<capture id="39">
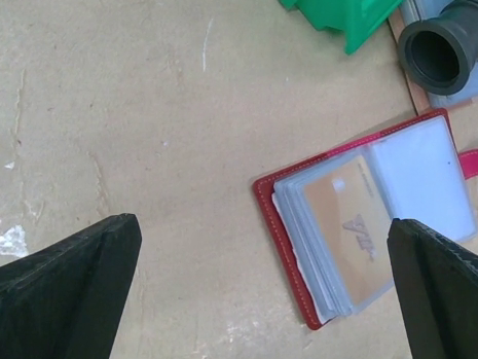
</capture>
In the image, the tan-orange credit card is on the right.
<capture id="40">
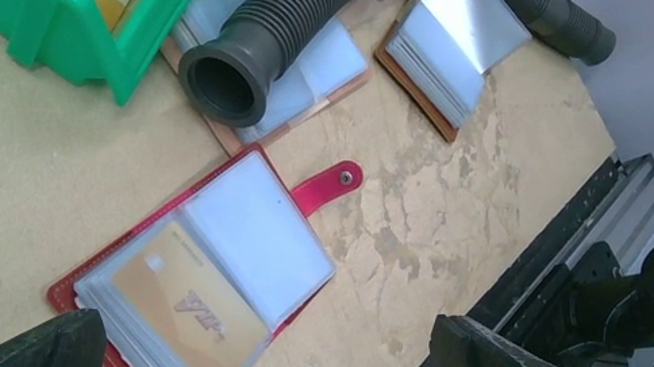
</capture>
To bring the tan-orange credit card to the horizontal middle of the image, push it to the right.
